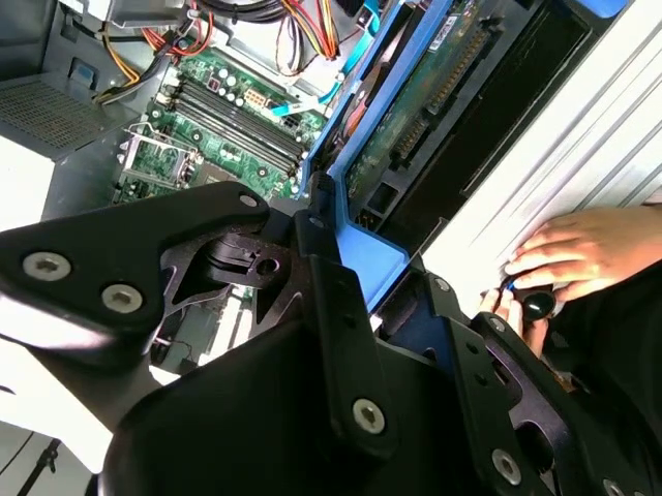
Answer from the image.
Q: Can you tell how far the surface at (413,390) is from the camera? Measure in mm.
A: approximately 84mm
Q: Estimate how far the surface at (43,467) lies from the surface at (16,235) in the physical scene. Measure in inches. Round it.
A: approximately 62in
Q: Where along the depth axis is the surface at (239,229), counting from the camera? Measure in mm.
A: approximately 102mm
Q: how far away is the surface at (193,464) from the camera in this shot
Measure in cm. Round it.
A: approximately 5cm
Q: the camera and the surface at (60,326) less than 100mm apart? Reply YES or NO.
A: YES
